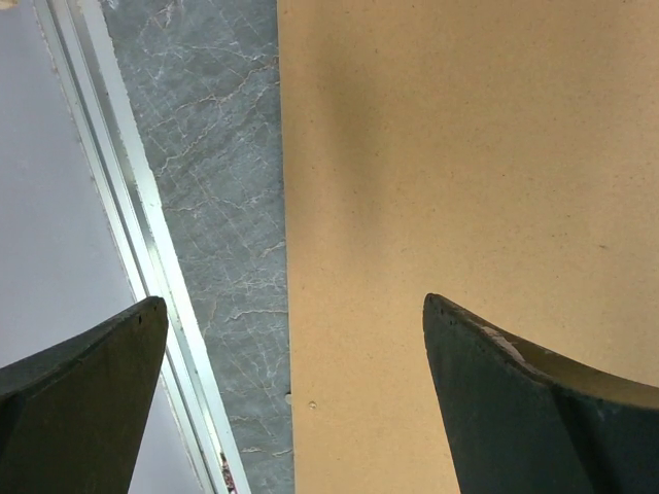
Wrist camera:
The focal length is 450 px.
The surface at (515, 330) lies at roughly 9.2 inches from the camera.
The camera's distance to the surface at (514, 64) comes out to 7.7 inches.
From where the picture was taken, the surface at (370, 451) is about 11.1 inches away.
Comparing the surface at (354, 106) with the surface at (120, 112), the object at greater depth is the surface at (120, 112).
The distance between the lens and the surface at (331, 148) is 8.8 inches.
